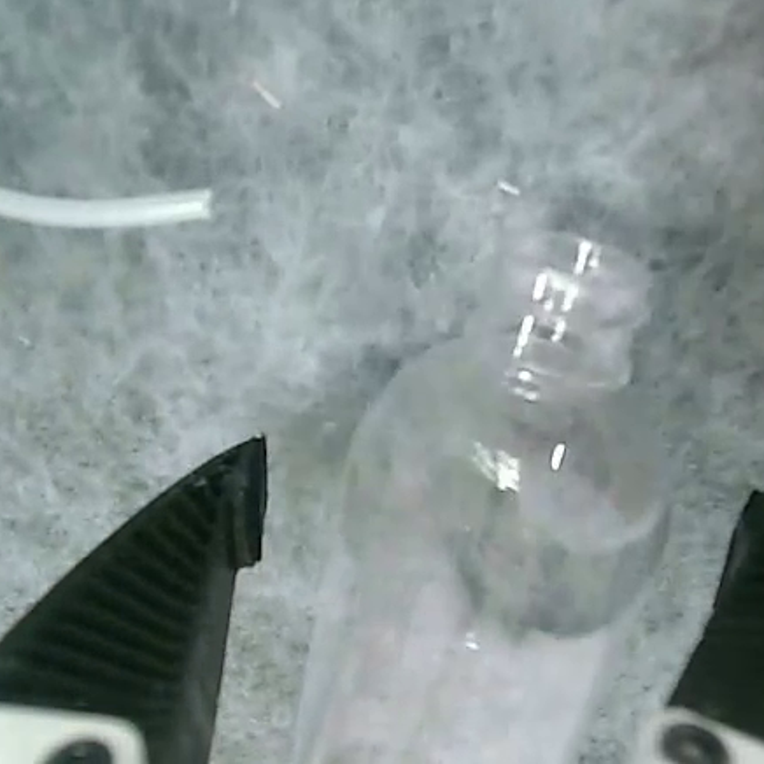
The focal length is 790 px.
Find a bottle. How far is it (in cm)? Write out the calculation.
Location: (503, 519)
Endpoints: (343, 481), (663, 542)
Size in the image = √((663 - 343)² + (542 - 481)²) = 326 px
Real size ≈ 5.5 cm
Distance from the camera = focal length · real size / size in the image = 790 · 5.5 / 326 = 13.3 cm
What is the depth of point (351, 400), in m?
0.120
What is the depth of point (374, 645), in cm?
14.7
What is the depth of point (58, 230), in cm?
10.7
